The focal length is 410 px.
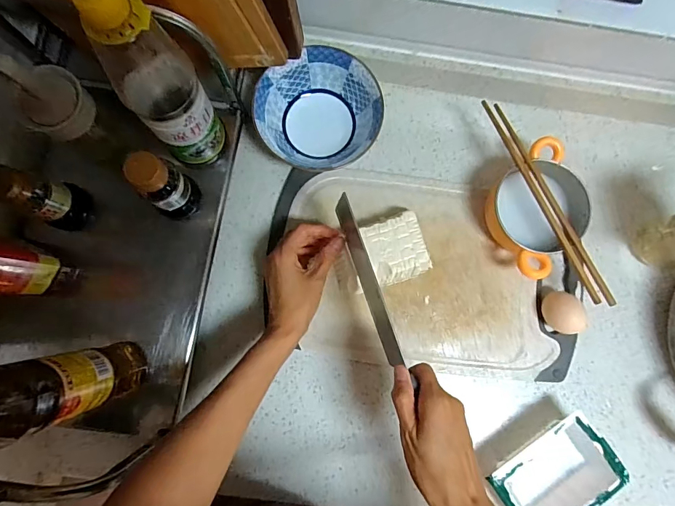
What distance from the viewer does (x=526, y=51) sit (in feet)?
1.800

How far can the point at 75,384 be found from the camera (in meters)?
0.320

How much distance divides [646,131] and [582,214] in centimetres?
18.4

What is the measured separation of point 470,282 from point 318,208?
20.9 cm

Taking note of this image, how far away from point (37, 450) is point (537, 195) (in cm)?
63.4

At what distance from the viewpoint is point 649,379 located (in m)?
0.504

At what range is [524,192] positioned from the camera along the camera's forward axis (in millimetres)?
488

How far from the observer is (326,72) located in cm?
50.3

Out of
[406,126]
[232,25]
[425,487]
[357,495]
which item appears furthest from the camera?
[406,126]

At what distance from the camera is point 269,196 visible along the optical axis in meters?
0.521

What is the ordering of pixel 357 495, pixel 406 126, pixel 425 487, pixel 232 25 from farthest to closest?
pixel 406 126 → pixel 357 495 → pixel 232 25 → pixel 425 487

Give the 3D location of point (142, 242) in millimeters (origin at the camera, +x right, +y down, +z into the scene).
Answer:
(-229, -12, 478)

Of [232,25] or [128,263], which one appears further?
[128,263]

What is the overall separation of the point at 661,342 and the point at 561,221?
0.708 ft

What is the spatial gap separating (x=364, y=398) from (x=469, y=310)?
0.167 meters

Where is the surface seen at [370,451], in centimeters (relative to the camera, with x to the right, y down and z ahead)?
(3.9, 23.4, 48.0)

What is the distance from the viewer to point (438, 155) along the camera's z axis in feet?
1.752

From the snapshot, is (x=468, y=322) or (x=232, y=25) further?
(x=468, y=322)

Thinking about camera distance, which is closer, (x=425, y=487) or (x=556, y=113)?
(x=425, y=487)

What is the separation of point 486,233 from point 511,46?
10.38 inches

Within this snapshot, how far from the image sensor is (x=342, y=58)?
487 mm

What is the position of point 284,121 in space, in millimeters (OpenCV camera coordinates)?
(-66, -165, 513)

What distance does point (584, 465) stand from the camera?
0.485 meters
